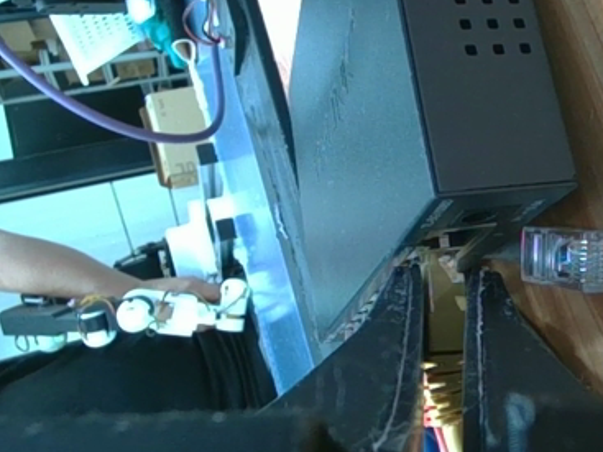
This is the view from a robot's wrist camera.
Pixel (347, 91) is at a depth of 164 mm.
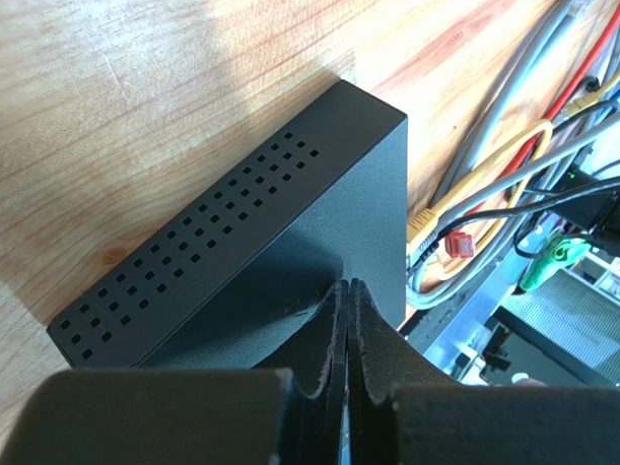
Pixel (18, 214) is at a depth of 85 mm.
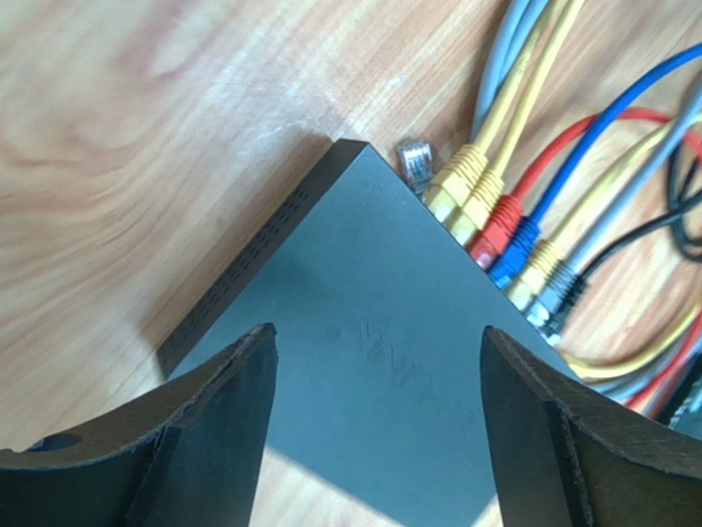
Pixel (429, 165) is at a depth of 218 mm.
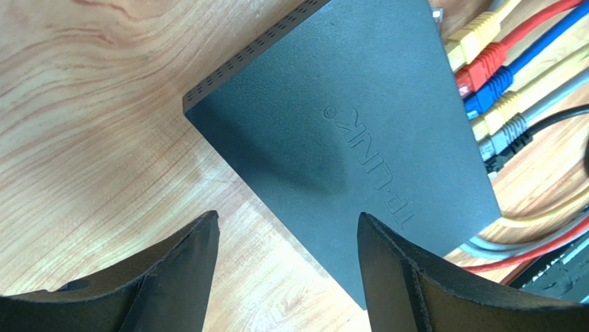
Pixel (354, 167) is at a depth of 160 mm.
